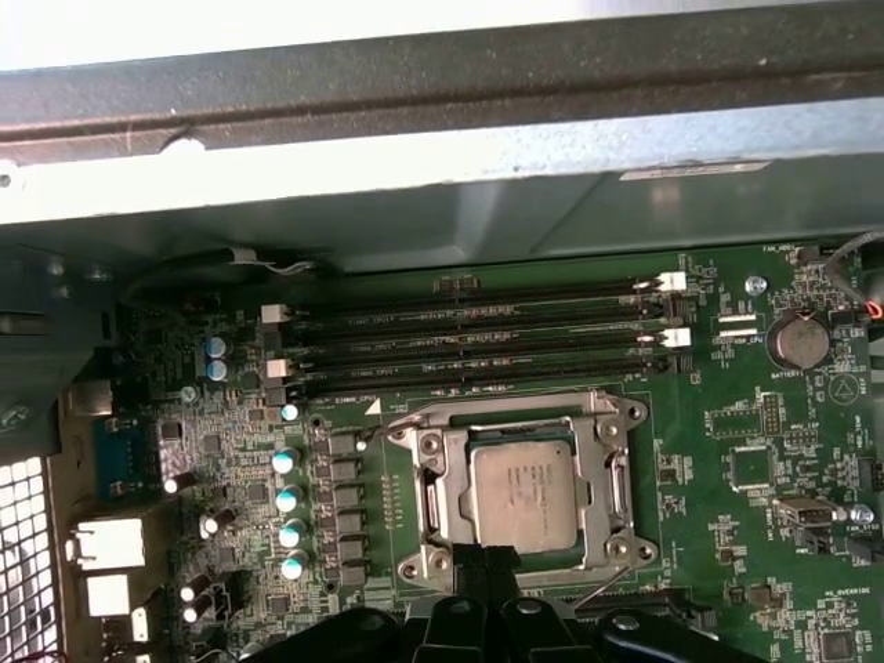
I'm wondering whether the cpu is less wide than 2 cm.
nope
What's the depth of the cpu in this frame? Reply in plain English.
The depth of the cpu is 20.9 cm.
I want to know how far the round coin battery is from the camera. Reply in plain English.
The round coin battery lies at roughly 21.0 cm from the camera.
